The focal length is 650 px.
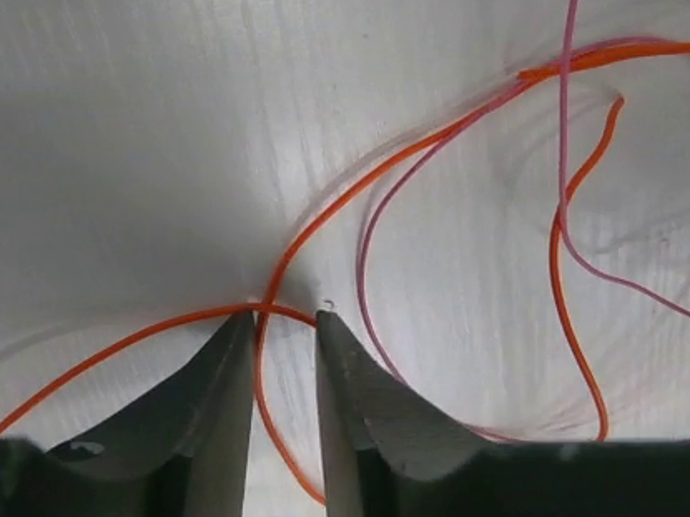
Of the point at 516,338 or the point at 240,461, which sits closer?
the point at 240,461

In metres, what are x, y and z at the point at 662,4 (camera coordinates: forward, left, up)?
(0.146, -0.068, 0.055)

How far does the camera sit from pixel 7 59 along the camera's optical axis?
10.7cm

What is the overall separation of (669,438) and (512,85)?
5.93 inches

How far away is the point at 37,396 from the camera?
5.36 inches

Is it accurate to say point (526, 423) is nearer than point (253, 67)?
No

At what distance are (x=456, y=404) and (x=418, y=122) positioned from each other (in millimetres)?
82

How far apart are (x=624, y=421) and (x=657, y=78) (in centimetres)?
10.8

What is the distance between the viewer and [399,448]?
75 millimetres

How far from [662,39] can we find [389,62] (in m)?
0.065

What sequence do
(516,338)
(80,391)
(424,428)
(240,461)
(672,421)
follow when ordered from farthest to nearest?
(672,421), (516,338), (80,391), (240,461), (424,428)

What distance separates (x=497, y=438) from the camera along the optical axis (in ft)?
0.635

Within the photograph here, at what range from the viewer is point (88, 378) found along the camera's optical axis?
14.0 centimetres

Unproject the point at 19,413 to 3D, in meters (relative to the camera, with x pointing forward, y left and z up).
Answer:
(0.136, 0.073, -0.035)

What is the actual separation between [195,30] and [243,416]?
0.073m

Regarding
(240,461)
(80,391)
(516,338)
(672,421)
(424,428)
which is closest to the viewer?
(424,428)

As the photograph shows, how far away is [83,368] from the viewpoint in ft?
0.452

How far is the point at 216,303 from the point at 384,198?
0.044m

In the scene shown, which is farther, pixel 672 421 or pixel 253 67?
pixel 672 421

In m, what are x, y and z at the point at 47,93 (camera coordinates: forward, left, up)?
(0.111, 0.054, 0.030)

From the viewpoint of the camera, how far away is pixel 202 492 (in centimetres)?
6.9

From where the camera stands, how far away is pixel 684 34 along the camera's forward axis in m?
0.151

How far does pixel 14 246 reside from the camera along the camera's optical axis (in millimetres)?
121
